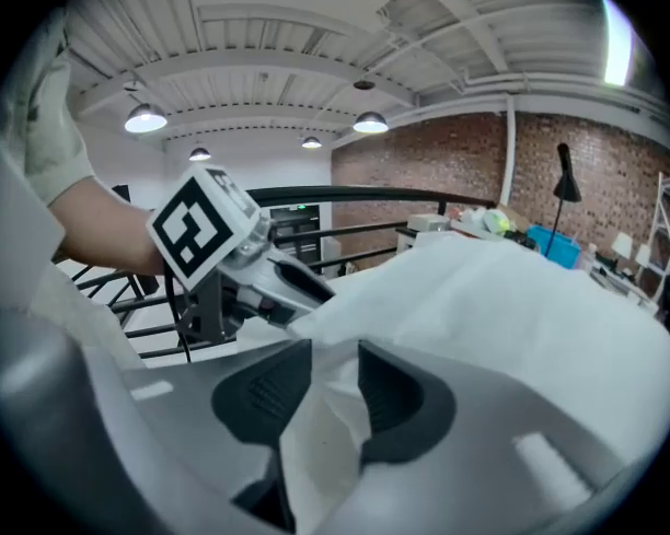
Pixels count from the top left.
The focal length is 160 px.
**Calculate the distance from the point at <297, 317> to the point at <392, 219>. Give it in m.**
4.02

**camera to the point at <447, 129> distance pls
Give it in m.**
1.95

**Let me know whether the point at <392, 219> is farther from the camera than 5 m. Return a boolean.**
false

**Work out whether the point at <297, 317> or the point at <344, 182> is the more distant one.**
point at <344, 182>

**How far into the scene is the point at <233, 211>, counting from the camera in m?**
0.09

